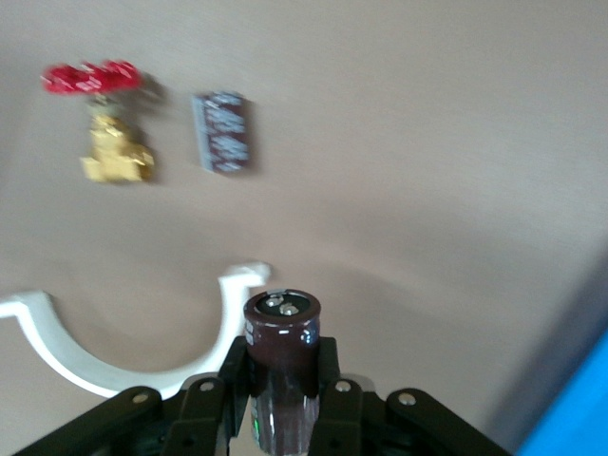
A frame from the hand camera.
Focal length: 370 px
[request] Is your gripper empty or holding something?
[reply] Holding something
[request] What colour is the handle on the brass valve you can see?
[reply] Red
[request] depth of the point at (282, 334)
[reply] 0.138m
[request] Where along the depth axis is the point at (63, 377), counting from the camera?
[reply] 0.300m
[request] depth of the point at (27, 75)
[reply] 0.244m
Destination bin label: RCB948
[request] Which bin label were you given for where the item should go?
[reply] The item should go to the bin labelled RCB948.
[request] Please compute the straight-line distance between the point at (282, 334) and the point at (27, 75).
[reply] 0.252m
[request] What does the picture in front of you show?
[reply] A black gripper holds a dark brown cylinder with a clear lower part above a pale surface, with a brass valve with a red handle, a small printed dark object, a curved white piece and something bright blue also in view.
